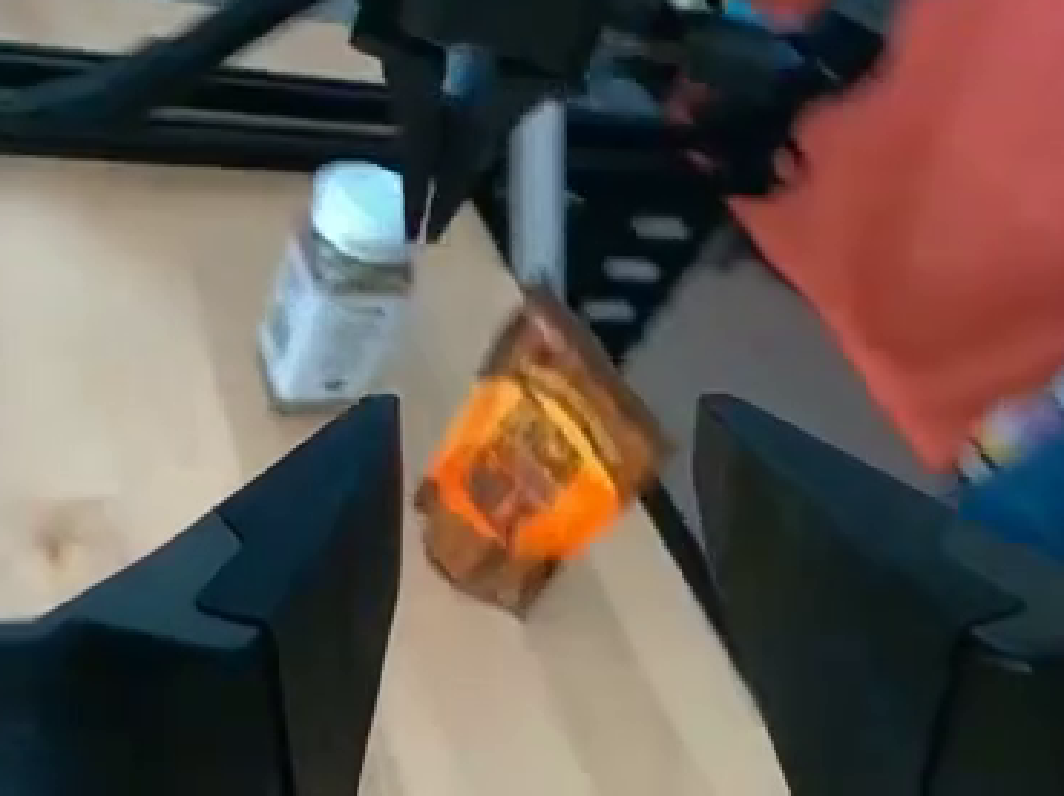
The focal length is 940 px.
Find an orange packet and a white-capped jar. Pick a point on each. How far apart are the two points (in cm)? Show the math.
Orange packet: at (521, 455), depth ≈ 34.4 cm
White-capped jar: at (337, 280), depth ≈ 35.7 cm
Offset across the image ≈ 9.5 cm
Depth offset = 35.7 - 34.4 = 1.3 cm
Distance = √(offset across the image² + depth offset²) = √(9.5² + 1.3²) = 9.6 cm
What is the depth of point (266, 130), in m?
0.529
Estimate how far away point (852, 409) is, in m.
2.000
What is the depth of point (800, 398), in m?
1.964
